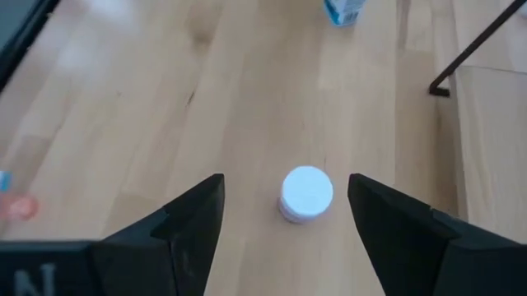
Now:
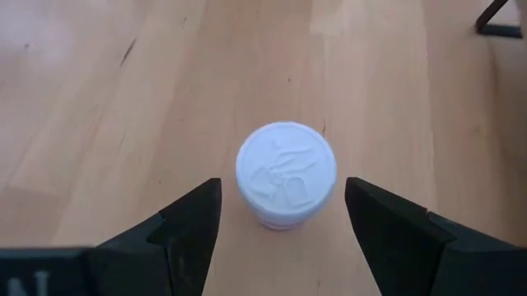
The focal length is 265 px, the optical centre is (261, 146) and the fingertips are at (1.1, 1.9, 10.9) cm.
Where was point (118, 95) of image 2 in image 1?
[186, 130]
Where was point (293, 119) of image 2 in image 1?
[304, 153]
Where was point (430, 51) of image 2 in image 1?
[397, 105]
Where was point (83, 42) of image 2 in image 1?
[158, 91]
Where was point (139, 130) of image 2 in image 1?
[203, 154]
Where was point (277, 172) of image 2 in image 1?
[296, 187]
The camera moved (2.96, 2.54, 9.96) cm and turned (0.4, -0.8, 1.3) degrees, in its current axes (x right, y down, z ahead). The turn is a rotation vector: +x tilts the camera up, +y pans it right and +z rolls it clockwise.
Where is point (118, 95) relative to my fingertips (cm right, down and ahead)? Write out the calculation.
Same point in image 1: (186, 130)
Lens distortion: small
Without the rotation = (186, 130) rotated by (-0.4, 0.8, -1.3) degrees = (190, 134)
Disparity in x = 190 - 118 = 72 px
Pixels from centre = 190 - 261 = -71 px
Depth = (focal length * move right - pixels from centre * move ahead) / disparity = (265 * 2.96 - (-71) * 9.96) / 72 = (784.4 - (-707.16)) / 72 = 1491.56 / 72 = 20.7 cm
Right of the camera = (x - centre x) * depth / focal length = (118 - 261) * 20.7 / 265 = -11.2 cm
Down from the camera = (y - centre y) * depth / focal length = (95 - 146) * 20.7 / 265 = -4.0 cm
Offset = (right, down, depth) - fingertips = (-11.2, -4.0, 20.7) - (1.1, 1.9, 10.9) = (-12.3, -5.9, 9.8) cm
If I closed now, would that point be between the fingertips? no
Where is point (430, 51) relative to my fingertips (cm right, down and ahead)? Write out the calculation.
Same point in image 1: (397, 105)
Lens distortion: small
Without the rotation = (397, 105) rotated by (-0.4, 0.8, -1.3) degrees = (401, 103)
Disparity in y = 103 - 51 = 52 px
Pixels from centre = 103 - 146 = -43 px
Depth = (focal length * move down - pixels from centre * move ahead) / disparity = (265 * 2.54 - (-43) * 9.96) / 52 = (673.1 - (-428.28)) / 52 = 1101.38 / 52 = 21.2 cm
Right of the camera ~ 13.7 cm
Down from the camera ~ -7.8 cm
Offset = (right, down, depth) - fingertips = (13.7, -7.8, 21.2) - (1.1, 1.9, 10.9) = (12.6, -9.7, 10.3) cm
If I closed now, would that point be between the fingertips? no
